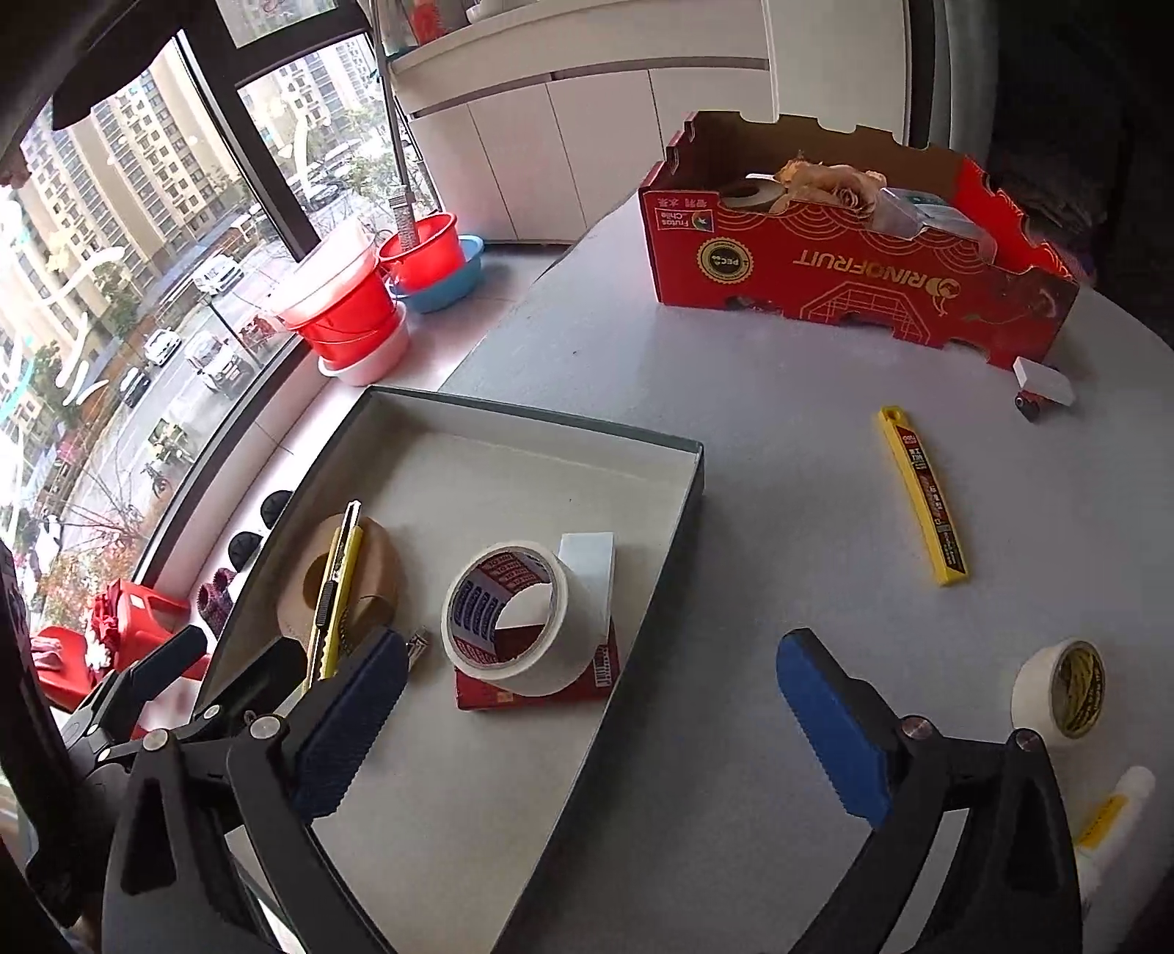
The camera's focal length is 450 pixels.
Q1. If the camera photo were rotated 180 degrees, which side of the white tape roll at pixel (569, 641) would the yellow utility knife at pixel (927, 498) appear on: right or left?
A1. left

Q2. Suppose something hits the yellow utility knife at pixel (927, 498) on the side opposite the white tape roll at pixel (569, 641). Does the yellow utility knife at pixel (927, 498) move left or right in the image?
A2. left

